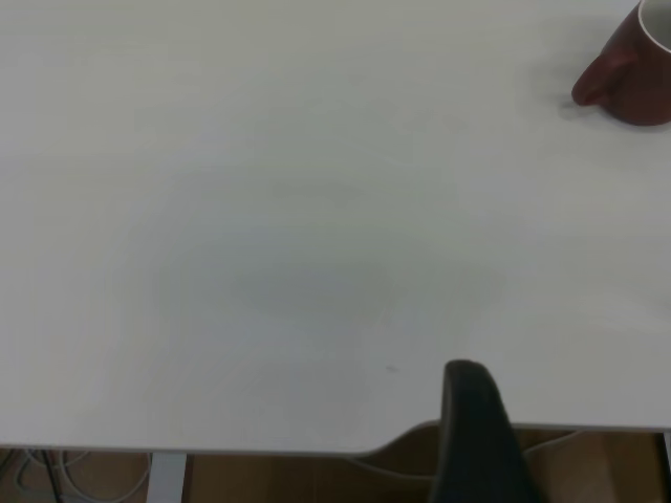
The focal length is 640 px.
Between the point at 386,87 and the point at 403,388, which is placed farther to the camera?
the point at 386,87

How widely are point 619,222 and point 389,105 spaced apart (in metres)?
0.225

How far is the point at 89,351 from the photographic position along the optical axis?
0.471m

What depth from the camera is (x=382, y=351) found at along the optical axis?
0.486 meters

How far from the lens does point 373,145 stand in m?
0.569

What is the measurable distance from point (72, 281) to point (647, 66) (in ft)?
1.615

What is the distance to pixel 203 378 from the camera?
18.42 inches

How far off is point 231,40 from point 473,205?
0.909 ft

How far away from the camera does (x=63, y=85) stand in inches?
22.56

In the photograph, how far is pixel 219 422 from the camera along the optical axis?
0.455 meters

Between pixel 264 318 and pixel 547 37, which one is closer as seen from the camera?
pixel 264 318

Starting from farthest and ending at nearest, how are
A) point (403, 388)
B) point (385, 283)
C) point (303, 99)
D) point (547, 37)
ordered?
point (547, 37), point (303, 99), point (385, 283), point (403, 388)

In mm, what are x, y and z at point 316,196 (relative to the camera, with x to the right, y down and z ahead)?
(-22, -53, 542)

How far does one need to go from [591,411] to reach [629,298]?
10.3cm

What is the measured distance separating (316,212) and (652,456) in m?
1.006

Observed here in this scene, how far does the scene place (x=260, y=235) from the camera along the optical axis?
52.2 centimetres

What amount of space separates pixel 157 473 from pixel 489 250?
0.862 meters

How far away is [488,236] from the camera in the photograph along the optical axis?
1.761 feet

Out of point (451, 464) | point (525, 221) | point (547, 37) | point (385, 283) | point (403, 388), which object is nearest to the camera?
point (451, 464)

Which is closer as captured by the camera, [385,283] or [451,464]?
[451,464]

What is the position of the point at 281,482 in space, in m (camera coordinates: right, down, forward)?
(-0.109, 0.401, 1.156)

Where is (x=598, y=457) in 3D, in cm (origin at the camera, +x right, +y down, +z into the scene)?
(47.9, 37.3, 121.8)

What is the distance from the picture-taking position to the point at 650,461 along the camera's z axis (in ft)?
4.002
